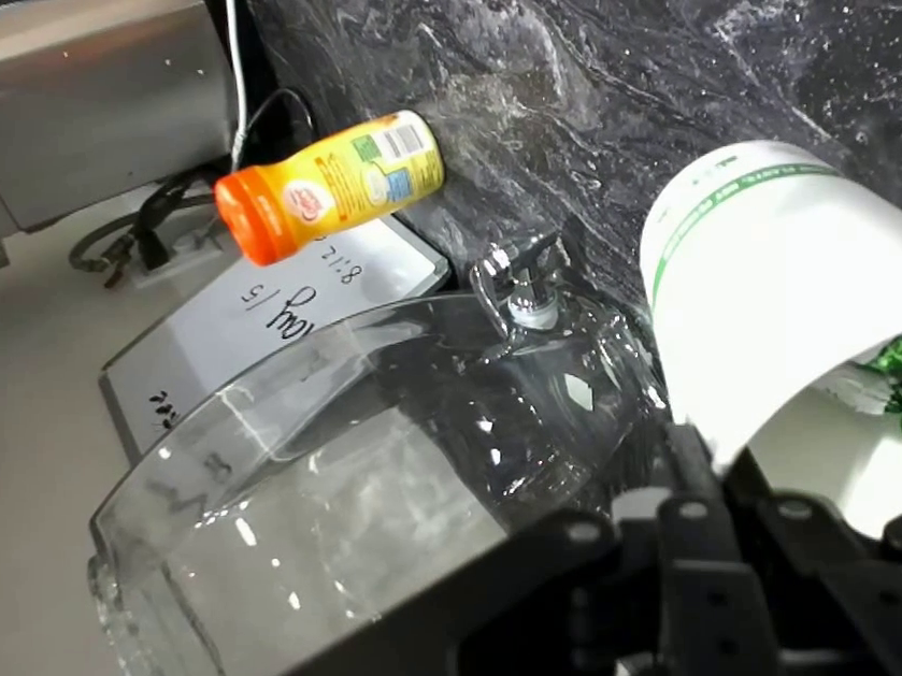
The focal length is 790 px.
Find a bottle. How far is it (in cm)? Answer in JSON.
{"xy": [360, 173], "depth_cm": 62.2}
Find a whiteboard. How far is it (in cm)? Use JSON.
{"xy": [370, 267], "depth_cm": 79.4}
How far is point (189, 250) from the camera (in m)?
1.067
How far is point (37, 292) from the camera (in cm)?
107.2
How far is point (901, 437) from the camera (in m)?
0.201
